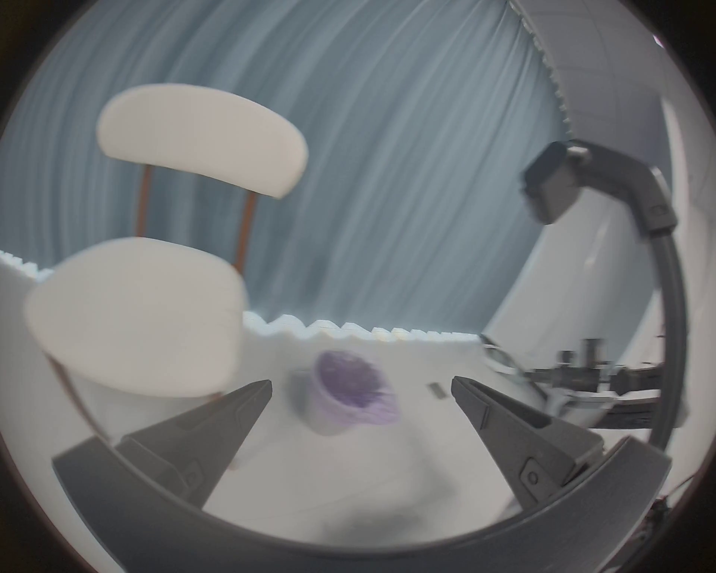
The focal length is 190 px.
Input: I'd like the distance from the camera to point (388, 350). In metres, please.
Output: ~1.159 metres
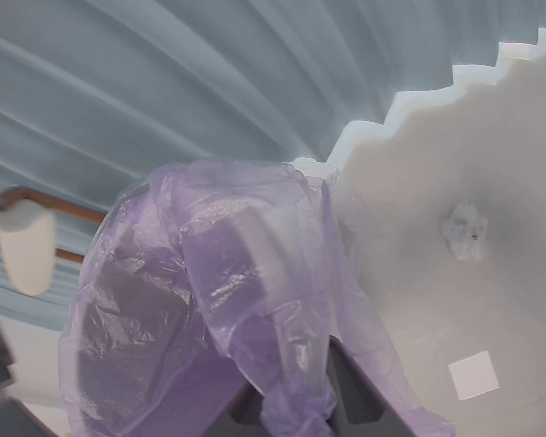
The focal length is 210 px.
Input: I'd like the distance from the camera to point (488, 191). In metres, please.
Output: ~0.309 metres
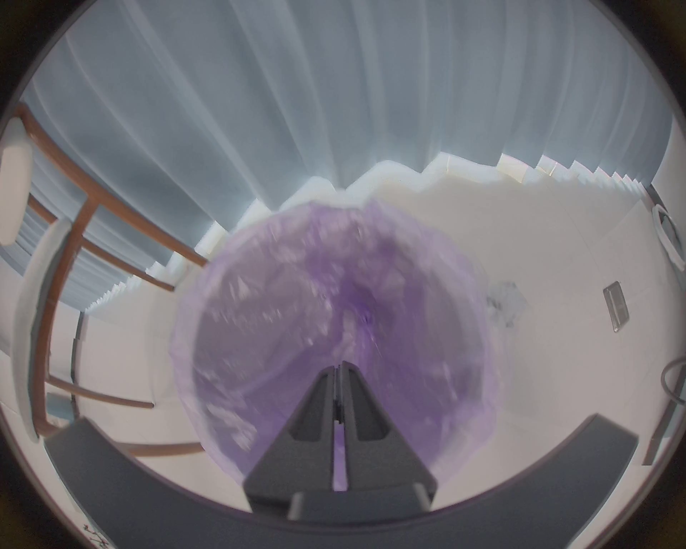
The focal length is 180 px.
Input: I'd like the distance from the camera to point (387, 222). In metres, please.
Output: ~0.125 metres
